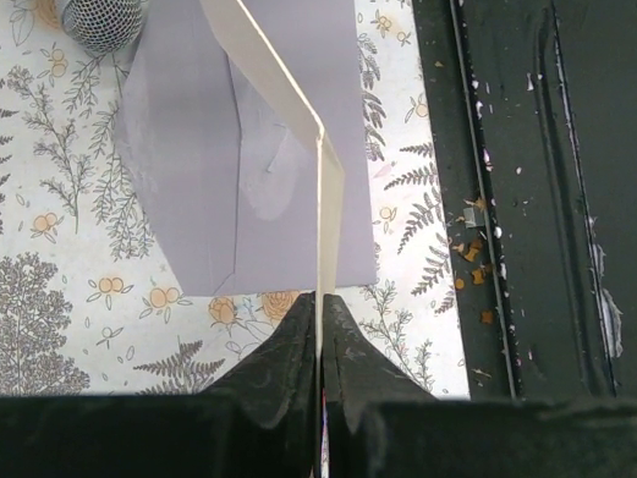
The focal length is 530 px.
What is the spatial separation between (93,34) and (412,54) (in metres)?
0.203

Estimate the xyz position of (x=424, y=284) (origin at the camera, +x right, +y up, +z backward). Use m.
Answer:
(0.071, -0.030, -0.347)

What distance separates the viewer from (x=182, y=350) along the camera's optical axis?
35.1 centimetres

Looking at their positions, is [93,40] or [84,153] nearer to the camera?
[93,40]

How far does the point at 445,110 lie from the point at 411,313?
0.453 ft

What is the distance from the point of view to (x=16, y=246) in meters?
0.357

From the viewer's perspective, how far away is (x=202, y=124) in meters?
0.354

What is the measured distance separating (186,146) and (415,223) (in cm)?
16.1

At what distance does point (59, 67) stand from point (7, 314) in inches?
6.73

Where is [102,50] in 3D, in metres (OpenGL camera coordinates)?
(-0.138, 0.120, -0.338)

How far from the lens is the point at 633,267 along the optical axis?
340mm

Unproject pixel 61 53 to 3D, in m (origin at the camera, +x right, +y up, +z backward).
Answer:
(-0.175, 0.127, -0.360)

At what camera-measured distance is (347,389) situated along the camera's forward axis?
0.081 metres

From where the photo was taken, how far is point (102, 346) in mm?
353

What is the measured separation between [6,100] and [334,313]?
339 mm

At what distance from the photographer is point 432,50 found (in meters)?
0.353

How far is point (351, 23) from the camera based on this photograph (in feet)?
1.161

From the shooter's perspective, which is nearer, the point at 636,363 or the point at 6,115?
the point at 636,363

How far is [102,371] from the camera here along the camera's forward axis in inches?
13.88

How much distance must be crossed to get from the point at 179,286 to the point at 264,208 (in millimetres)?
77
